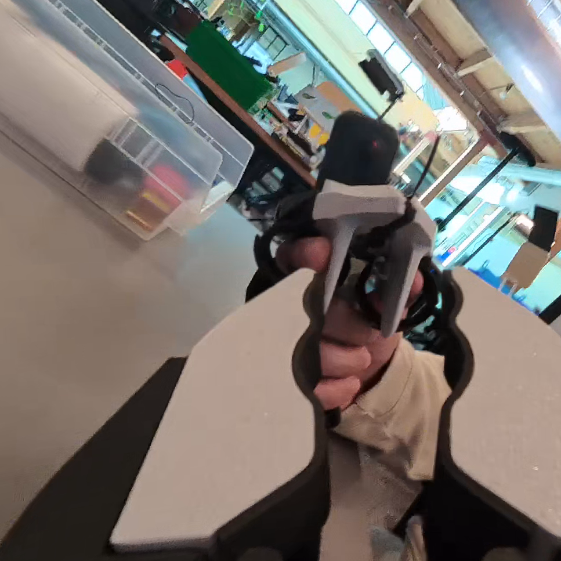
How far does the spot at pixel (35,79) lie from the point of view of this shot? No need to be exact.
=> 16 inches.
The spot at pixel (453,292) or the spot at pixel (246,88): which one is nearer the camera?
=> The spot at pixel (453,292).
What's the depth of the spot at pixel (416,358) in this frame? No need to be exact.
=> 15 inches.
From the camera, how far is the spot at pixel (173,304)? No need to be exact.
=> 15 inches.
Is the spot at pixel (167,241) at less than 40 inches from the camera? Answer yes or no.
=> Yes.
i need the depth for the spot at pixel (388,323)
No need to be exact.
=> 9 inches.
